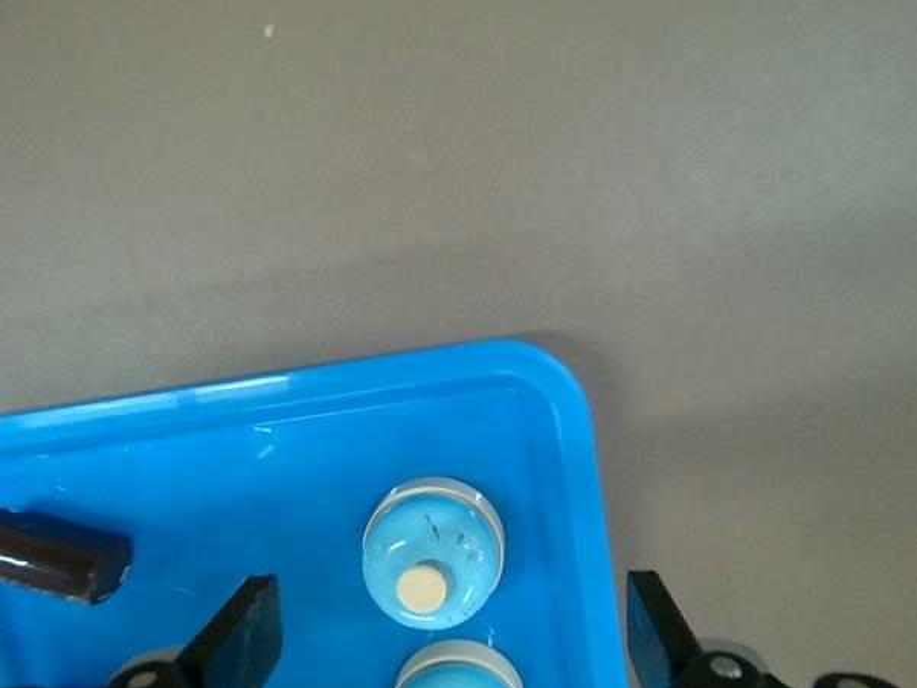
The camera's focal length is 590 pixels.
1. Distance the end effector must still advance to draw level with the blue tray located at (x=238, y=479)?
Roughly 116 millimetres ahead of the tips.
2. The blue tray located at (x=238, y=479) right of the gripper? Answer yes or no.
No.
